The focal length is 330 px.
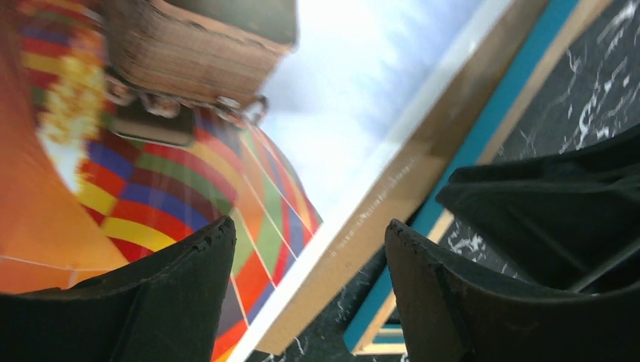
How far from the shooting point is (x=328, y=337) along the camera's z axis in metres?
0.326

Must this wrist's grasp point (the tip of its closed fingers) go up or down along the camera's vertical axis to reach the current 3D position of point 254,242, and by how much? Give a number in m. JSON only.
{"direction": "down", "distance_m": 0.024}

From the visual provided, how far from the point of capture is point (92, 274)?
0.208 metres

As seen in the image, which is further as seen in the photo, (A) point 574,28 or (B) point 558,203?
(A) point 574,28

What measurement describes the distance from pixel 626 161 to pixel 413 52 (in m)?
0.131

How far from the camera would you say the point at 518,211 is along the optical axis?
172 millimetres

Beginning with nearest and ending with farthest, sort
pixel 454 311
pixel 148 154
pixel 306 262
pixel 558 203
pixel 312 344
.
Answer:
pixel 454 311
pixel 558 203
pixel 148 154
pixel 306 262
pixel 312 344

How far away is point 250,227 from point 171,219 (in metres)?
0.051

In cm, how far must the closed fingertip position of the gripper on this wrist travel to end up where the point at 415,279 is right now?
5.8

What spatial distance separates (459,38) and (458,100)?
0.141 ft

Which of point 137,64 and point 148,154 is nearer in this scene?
point 137,64

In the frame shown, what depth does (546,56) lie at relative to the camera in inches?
8.62

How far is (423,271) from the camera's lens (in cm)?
9.8

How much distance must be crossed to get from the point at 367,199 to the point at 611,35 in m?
0.232

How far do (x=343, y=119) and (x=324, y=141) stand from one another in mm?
19

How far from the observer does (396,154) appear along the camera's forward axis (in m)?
0.239

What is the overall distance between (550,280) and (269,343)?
0.749 feet

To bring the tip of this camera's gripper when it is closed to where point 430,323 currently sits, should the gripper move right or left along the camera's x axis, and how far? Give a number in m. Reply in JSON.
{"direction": "right", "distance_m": 0.036}

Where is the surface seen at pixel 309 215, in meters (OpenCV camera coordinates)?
(-0.003, 0.023, 0.240)

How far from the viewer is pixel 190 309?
0.097 meters

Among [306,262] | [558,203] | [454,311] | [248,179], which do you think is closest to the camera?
[454,311]

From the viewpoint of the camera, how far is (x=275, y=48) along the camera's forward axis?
17.9 centimetres

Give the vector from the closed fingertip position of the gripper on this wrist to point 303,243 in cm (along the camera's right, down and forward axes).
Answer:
(-0.6, 2.8, 10.2)

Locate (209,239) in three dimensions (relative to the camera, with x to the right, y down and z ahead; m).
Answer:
(-0.036, 0.019, 0.113)

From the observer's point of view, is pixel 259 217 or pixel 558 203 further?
pixel 259 217

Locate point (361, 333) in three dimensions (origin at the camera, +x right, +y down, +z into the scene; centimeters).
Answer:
(4.4, 13.8, 30.0)

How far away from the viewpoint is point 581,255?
0.159 meters
